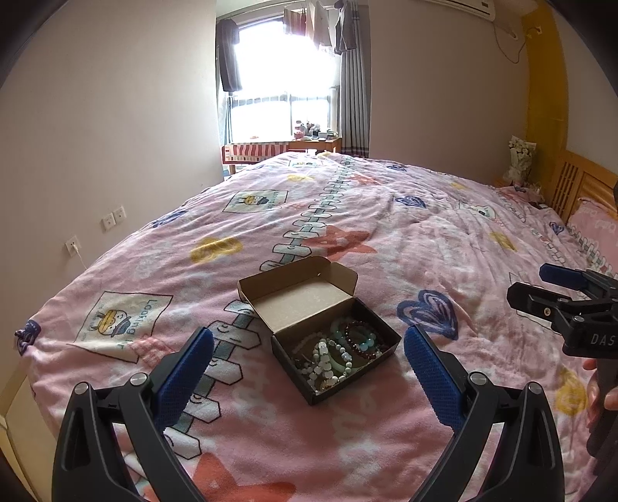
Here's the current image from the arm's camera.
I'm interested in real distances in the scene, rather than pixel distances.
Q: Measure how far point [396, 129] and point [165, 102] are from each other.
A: 186.0 centimeters
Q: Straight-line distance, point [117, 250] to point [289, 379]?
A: 57.8 centimeters
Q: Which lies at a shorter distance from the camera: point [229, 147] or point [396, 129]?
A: point [396, 129]
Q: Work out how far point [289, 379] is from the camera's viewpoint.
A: 29.0 centimeters
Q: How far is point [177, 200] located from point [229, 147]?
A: 88.1 centimeters
